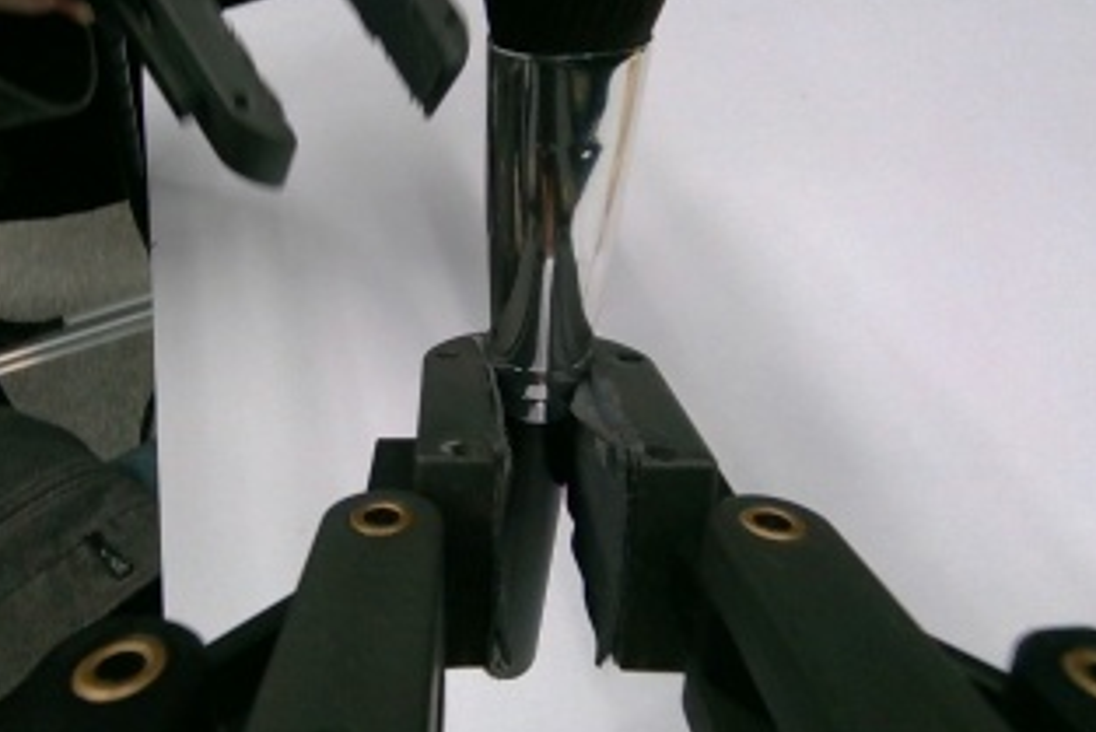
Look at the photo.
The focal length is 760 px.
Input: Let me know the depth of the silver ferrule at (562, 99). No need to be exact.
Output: 7 centimeters
